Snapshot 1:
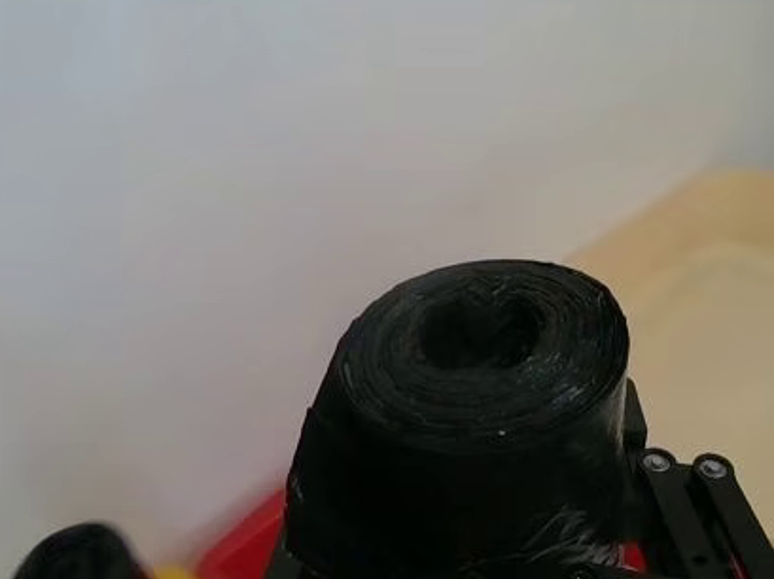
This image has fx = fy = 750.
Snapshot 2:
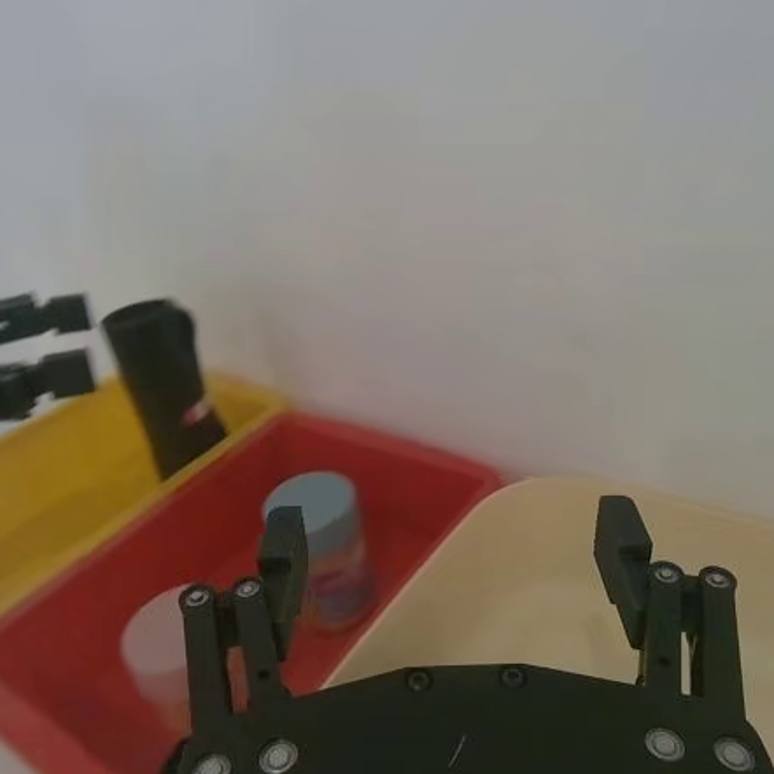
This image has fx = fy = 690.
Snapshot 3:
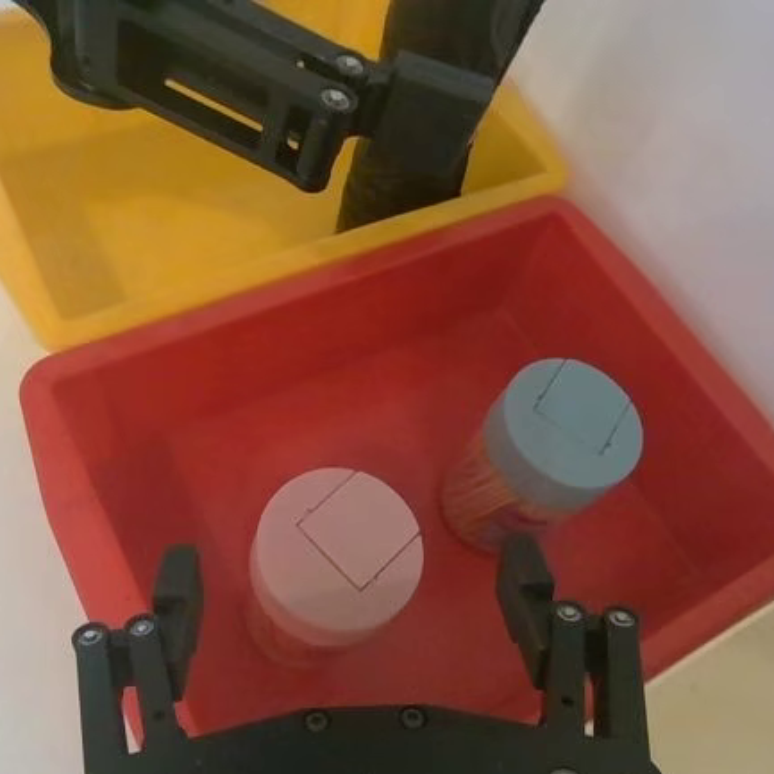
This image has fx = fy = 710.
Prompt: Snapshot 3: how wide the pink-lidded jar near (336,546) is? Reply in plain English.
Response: Around 1.9in, I'd say.

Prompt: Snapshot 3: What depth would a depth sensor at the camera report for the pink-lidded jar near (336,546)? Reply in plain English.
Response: Estimated at 8.0in.

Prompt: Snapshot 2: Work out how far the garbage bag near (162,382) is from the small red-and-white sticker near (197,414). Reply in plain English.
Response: It comes to 1.3in.

